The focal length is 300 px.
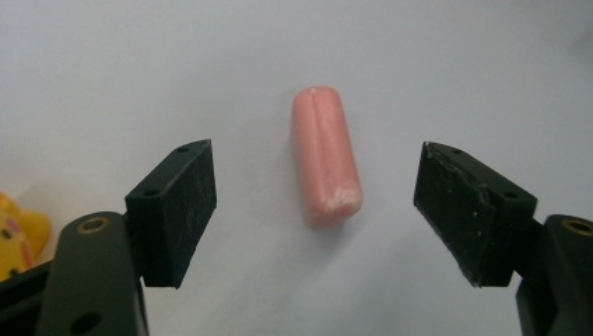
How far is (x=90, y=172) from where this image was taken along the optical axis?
212 millimetres

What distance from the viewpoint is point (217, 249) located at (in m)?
0.197

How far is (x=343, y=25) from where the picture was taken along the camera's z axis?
0.258m

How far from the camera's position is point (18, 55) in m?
0.241

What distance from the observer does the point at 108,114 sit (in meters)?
0.227

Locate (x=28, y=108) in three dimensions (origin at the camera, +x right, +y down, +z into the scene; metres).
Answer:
(-0.202, -0.045, 0.226)

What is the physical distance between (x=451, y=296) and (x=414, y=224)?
0.049 m

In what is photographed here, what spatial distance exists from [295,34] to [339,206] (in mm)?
166

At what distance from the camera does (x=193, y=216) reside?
0.090m

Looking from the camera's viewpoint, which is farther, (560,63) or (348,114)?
(560,63)

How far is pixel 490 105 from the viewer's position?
0.238m

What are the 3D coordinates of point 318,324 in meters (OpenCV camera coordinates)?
(0.013, 0.095, 0.184)

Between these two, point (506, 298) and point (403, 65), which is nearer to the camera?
point (506, 298)

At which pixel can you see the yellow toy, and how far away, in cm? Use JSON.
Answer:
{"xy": [17, 234], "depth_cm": 15.6}

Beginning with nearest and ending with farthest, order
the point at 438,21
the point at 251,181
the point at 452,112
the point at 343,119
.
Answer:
the point at 343,119 < the point at 251,181 < the point at 452,112 < the point at 438,21

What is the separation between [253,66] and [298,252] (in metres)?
0.148

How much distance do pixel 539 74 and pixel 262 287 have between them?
276 millimetres

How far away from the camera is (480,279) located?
0.078 meters
